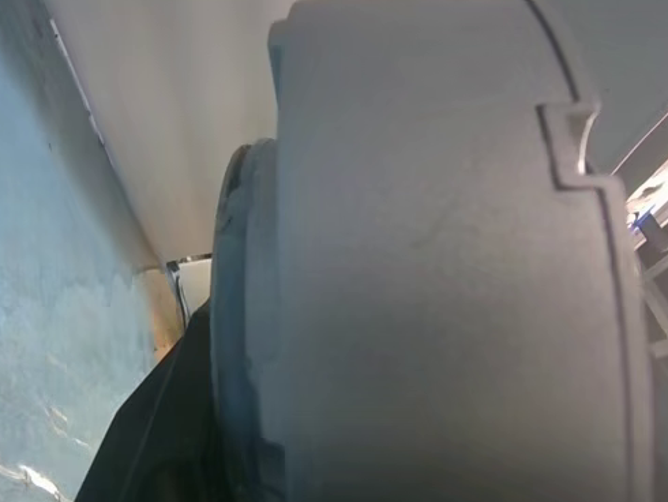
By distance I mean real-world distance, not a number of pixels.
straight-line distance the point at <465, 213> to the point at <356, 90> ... 19 millimeters
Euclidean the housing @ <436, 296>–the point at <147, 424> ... 38 millimeters
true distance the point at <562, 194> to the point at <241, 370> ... 43 millimeters
